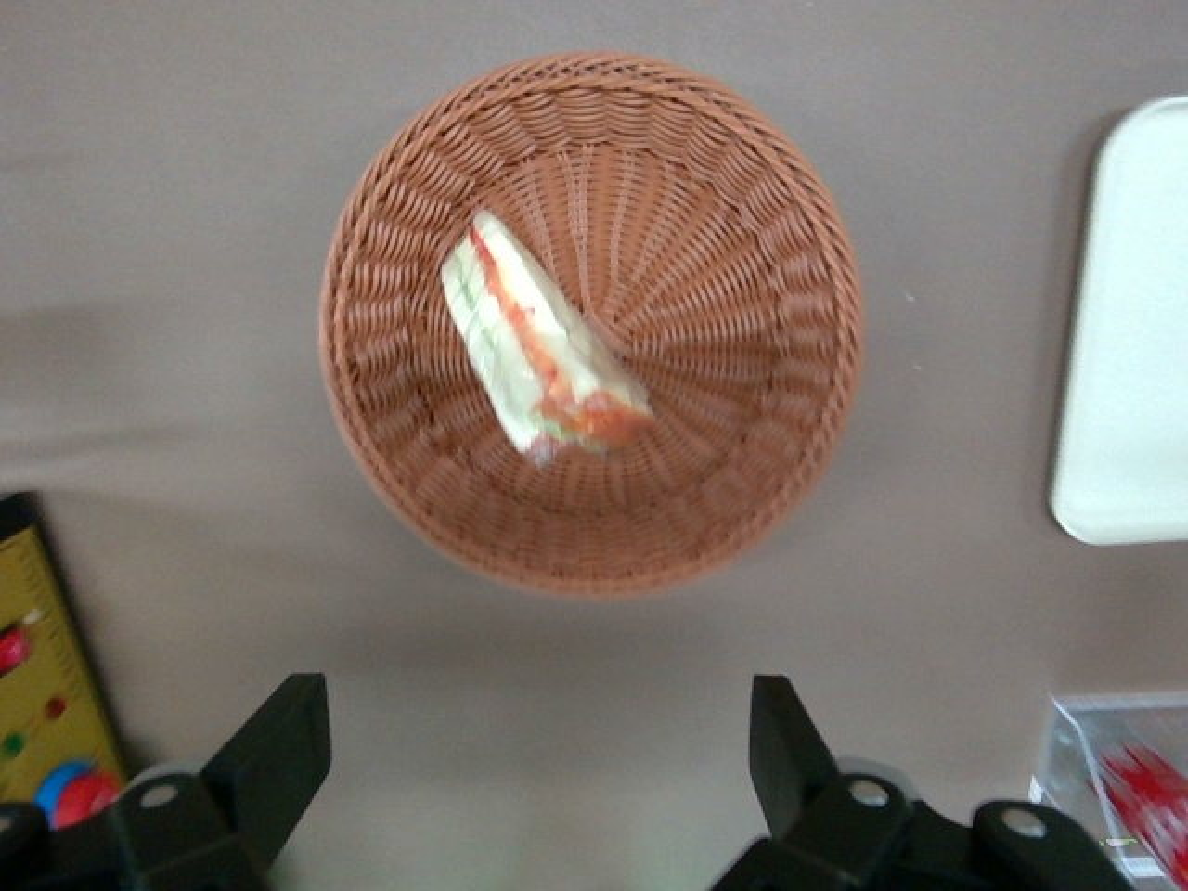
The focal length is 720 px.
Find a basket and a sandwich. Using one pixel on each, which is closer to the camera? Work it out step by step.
Basket: pixel (780, 206), depth ≈ 37.8 cm
Sandwich: pixel (541, 359), depth ≈ 33.6 cm
Depths: 33.6 < 37.8
Closer: sandwich
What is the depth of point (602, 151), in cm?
39.7
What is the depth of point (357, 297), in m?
0.392
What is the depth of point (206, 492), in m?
0.473
